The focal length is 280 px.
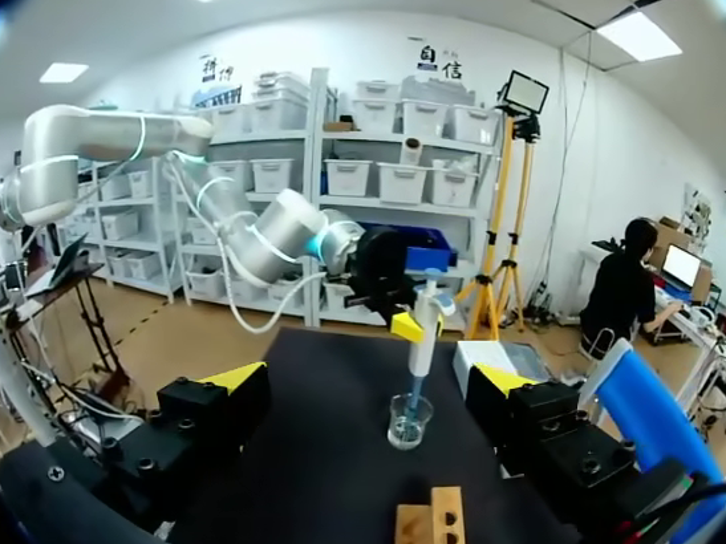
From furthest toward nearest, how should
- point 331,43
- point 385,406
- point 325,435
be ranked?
1. point 331,43
2. point 385,406
3. point 325,435

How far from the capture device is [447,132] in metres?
1.66

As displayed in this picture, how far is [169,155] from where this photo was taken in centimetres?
48.6

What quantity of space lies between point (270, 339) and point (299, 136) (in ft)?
4.53

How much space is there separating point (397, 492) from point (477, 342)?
0.37m

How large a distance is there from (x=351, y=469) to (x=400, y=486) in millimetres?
81

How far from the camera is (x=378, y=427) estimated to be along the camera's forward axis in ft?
1.44

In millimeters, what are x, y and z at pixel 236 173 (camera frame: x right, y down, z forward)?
(-885, -687, 1734)

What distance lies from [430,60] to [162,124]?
7.018ft

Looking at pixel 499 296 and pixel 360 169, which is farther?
pixel 499 296

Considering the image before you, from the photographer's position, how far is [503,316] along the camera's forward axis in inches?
86.90

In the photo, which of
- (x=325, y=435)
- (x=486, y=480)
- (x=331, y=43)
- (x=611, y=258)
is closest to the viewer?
(x=486, y=480)

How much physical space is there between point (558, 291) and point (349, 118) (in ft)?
8.04

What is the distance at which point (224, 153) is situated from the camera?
6.868 feet

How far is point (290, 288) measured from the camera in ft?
6.47

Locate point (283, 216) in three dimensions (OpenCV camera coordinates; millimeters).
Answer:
(-129, -89, 434)

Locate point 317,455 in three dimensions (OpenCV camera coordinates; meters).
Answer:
(-0.074, 0.294, 0.375)

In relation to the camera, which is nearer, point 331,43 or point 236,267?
point 236,267

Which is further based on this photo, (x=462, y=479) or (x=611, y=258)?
(x=611, y=258)

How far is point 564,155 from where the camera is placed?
1.82 metres

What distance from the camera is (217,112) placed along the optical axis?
61.28 inches

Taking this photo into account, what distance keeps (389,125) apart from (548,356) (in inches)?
80.47

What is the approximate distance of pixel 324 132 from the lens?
5.103ft
